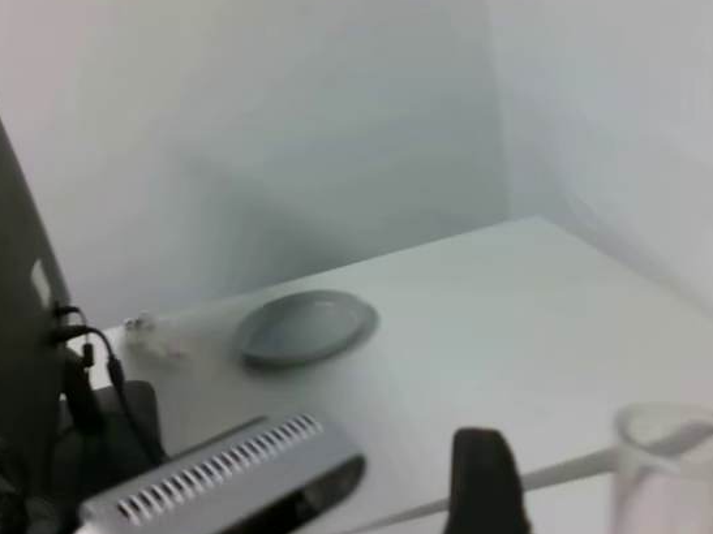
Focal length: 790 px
Question: Report the depth difference of pixel x=116, y=245 with respect to pixel x=183, y=375. I need it in inches.
Answer: In this image, pixel x=116, y=245 is behind pixel x=183, y=375 by roughly 10.4 inches.

Question: Is the camera closer to pixel x=353, y=344 than to pixel x=63, y=492?
Answer: no

Question: closest to cam between pixel x=436, y=401 and pixel x=583, y=176?
Answer: Comparing pixel x=436, y=401 with pixel x=583, y=176, the nearer to the camera is pixel x=436, y=401.

Question: Range to pixel x=140, y=423? I need it in inches.
Answer: From where the picture was taken, pixel x=140, y=423 is about 32.4 inches away.

Question: For the log: distance between pixel x=583, y=176 and pixel x=436, y=401? I need it in inches.
Answer: The real-world distance between pixel x=583, y=176 and pixel x=436, y=401 is approximately 15.4 inches.

Question: Please compute the straight-line distance between pixel x=116, y=245 and pixel x=63, y=492. I need it in inches.
Answer: The estimated distance from pixel x=63, y=492 to pixel x=116, y=245 is 20.0 inches.

